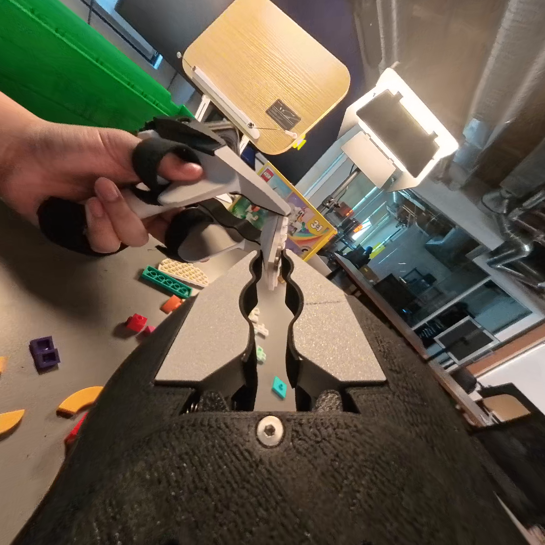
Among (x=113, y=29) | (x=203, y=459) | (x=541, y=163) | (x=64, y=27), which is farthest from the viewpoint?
(x=541, y=163)

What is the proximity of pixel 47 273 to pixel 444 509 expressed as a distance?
216mm

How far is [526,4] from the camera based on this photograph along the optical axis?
1.53 metres

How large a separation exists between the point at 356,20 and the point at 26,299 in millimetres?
2161

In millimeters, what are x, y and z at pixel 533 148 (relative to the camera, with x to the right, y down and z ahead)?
(3218, -1529, 2822)

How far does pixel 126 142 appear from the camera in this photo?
0.14m

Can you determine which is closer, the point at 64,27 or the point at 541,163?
the point at 64,27

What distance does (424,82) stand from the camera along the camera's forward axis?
3.21 metres

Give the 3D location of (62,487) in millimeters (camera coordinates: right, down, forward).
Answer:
(-42, 43, 45)

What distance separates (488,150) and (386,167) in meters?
3.71

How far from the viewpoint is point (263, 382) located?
0.22m

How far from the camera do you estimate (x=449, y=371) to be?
163.30 inches

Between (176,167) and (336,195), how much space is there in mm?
709

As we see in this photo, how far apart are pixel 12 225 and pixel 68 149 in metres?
0.07

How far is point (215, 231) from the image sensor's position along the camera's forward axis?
0.603 ft

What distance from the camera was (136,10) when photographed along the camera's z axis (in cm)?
94.8

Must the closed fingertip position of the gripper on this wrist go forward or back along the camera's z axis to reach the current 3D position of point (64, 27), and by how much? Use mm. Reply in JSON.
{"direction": "forward", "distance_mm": 159}

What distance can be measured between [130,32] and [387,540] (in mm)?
3140

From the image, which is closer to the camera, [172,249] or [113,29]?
[172,249]

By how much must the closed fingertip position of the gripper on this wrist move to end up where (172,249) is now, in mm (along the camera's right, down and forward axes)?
(-78, -5, 26)

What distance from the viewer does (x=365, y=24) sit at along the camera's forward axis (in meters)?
1.39

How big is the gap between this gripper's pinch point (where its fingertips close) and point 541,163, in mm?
3874

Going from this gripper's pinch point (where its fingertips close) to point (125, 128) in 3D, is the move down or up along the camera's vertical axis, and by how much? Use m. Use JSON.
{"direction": "up", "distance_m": 0.154}

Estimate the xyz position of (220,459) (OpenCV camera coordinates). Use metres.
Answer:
(-0.010, 0.037, 0.046)

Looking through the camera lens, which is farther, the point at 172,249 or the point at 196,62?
the point at 196,62

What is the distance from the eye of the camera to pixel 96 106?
0.782 feet

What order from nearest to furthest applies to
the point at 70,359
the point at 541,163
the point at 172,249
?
the point at 70,359
the point at 172,249
the point at 541,163
